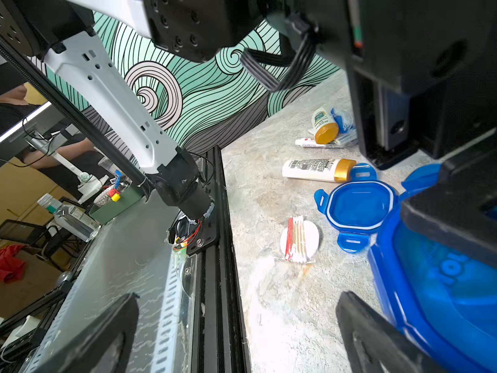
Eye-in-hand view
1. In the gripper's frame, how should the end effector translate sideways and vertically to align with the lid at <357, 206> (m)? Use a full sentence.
To line the gripper up with the lid at <357, 206> in its own frame, it should move 0.167 meters right and 0.066 meters down.
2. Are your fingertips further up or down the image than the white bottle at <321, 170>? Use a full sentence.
The fingertips are further down in the image.
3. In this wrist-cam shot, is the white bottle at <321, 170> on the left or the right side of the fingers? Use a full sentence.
The white bottle at <321, 170> is positioned to the gripper's right.
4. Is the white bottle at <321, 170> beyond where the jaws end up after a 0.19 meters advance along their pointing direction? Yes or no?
yes
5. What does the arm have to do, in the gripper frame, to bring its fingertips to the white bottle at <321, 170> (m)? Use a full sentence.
Using the gripper's own axes, the move from the fingertips to the white bottle at <321, 170> is 0.141 meters right, 0.045 meters down and 0.254 meters forward.
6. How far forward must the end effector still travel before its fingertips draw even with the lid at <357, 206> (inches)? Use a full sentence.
The remaining forward travel before the fingers are even with the lid at <357, 206> is 7.2 inches.
